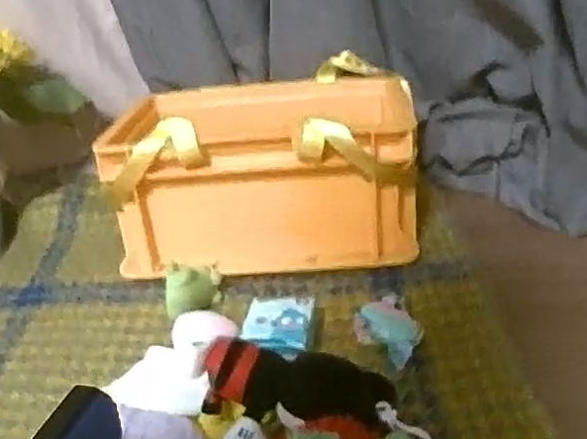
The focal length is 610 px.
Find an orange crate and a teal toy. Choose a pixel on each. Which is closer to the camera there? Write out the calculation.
Orange crate: pixel (269, 188), depth ≈ 53.1 cm
Teal toy: pixel (389, 326), depth ≈ 44.1 cm
Depths: 44.1 < 53.1
Closer: teal toy
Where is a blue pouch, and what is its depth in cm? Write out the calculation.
Pixel: (279, 321)
Edges: (242, 326), (319, 326)
Apparent span = 319 - 242 = 77 px
True span ≈ 5.9 cm
Depth = focal length × true span / apparent span = 610 × 5.9 / 77 = 46.7 cm
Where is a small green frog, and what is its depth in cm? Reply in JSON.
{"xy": [188, 289], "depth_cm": 48.7}
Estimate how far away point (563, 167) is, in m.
0.635
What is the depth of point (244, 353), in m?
0.358
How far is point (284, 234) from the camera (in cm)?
55.4
